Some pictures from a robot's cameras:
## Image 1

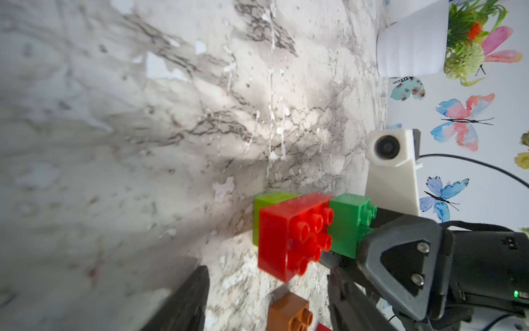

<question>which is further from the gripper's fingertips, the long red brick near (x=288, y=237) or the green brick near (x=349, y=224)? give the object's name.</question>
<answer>green brick</answer>
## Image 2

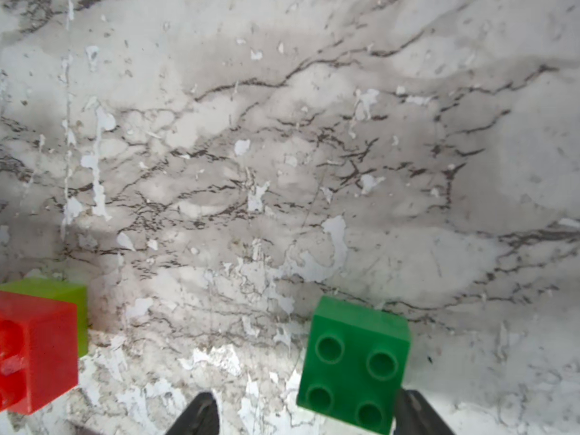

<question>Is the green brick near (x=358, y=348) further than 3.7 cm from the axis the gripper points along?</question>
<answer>No.</answer>
